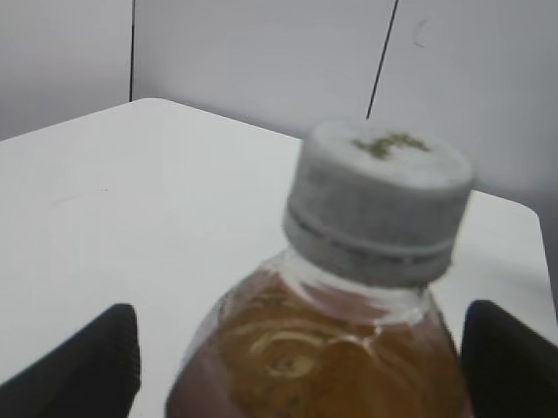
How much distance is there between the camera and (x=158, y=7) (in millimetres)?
686

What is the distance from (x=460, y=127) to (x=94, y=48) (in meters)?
0.49

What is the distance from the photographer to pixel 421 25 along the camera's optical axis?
0.56 m

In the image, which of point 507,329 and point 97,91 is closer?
point 507,329

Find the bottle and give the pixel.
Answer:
[315, 368]

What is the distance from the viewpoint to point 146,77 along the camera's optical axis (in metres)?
0.75

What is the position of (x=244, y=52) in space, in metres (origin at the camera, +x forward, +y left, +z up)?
(0.663, 0.047, 0.214)

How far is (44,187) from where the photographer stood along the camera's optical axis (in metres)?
0.47

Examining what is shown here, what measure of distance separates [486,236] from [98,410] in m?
0.47

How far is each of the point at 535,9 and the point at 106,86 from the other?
0.56m

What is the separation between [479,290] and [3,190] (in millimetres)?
430

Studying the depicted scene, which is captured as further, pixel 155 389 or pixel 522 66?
pixel 522 66

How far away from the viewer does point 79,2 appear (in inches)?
24.42

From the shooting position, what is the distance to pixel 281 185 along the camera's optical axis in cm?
54.1

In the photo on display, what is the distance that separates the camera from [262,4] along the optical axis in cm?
62.6

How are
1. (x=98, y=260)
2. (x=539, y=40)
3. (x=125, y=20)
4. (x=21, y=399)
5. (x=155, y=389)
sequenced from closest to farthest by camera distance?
(x=21, y=399) < (x=155, y=389) < (x=98, y=260) < (x=539, y=40) < (x=125, y=20)

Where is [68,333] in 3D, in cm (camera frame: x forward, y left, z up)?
(31.2, 13.1, -7.7)

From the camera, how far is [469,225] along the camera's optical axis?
519mm
